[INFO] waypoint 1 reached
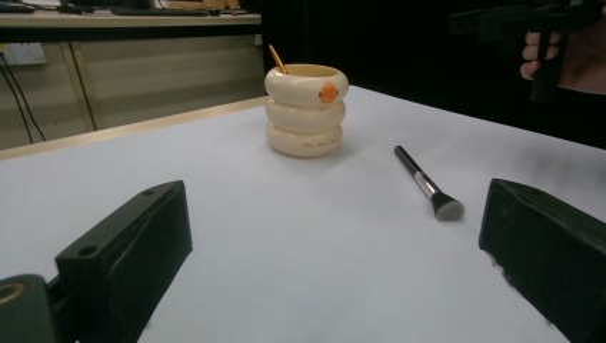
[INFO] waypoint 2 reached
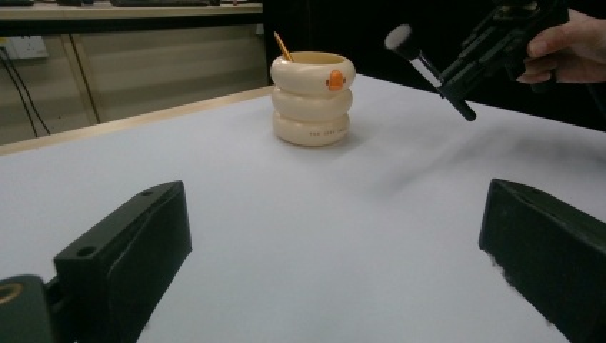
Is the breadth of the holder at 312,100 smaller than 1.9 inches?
nope

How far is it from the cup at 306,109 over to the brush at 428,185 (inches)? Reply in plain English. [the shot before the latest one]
It comes to 6.2 inches.

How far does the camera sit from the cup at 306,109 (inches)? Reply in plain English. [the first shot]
Looks like 14.0 inches.

